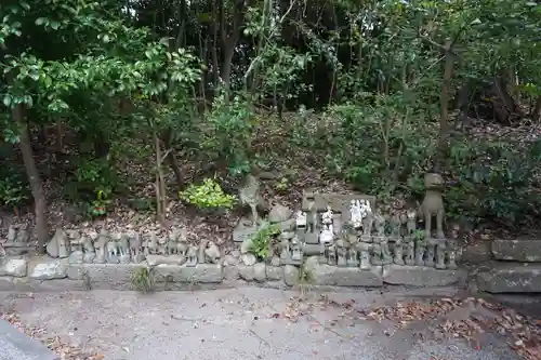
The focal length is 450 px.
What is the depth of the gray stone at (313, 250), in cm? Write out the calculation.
Edge pixels: (303, 249), (322, 249)
Actual size ≈ 15.7 cm
Size in the image = 322 − 303 = 19 px
Depth = focal length × actual size ÷ size in the image = 450 × 15.7 ÷ 19 = 371.8 cm
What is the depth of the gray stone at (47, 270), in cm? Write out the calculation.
Edge pixels: (28, 268), (66, 268)
Actual size ≈ 31.3 cm
Size in the image = 66 − 28 = 38 px
Depth = focal length × actual size ÷ size in the image = 450 × 31.3 ÷ 38 = 370.7 cm
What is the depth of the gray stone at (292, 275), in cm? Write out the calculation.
Edge pixels: (291, 265), (291, 285)
Actual size ≈ 16.8 cm
Size in the image = 285 − 265 = 20 px
Depth = focal length × actual size ÷ size in the image = 450 × 16.8 ÷ 20 = 378.0 cm
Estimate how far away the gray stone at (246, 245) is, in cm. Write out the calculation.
Edge pixels: (249, 237), (242, 253)
Actual size ≈ 14.1 cm
Size in the image = √((249 − 242)² + (253 − 237)²) = 17 px
Depth = focal length × actual size ÷ size in the image = 450 × 14.1 ÷ 17 = 373.2 cm
